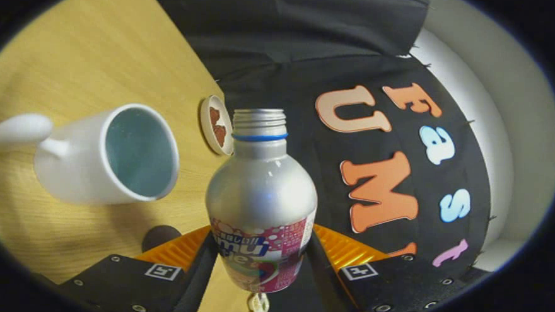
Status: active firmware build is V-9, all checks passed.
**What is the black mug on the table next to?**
The mug is white, not black.

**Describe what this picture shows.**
A gripper is around an open metal bottle, with a pale mug on a wooden surface to the left and colourful letters on a black backing to the right.

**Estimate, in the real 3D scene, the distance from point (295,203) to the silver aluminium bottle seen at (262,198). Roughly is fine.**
~17 millimetres

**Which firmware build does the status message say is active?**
The active firmware build is V-9.

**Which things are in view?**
Bottle, mug, round lid-like object, cut-out letters, gripper.

